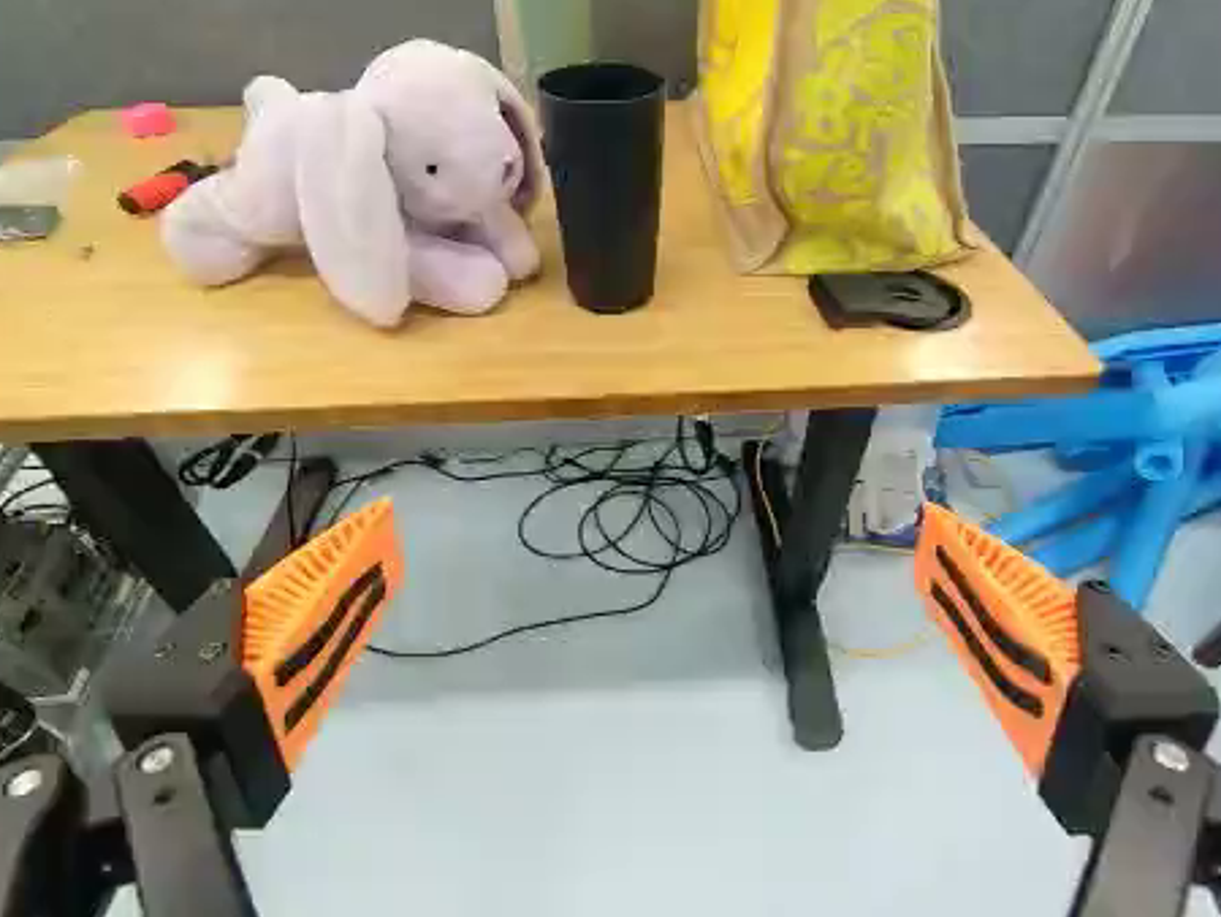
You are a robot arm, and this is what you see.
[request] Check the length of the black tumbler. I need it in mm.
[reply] approximately 181 mm
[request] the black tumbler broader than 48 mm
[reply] yes
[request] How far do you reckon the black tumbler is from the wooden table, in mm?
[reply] approximately 123 mm
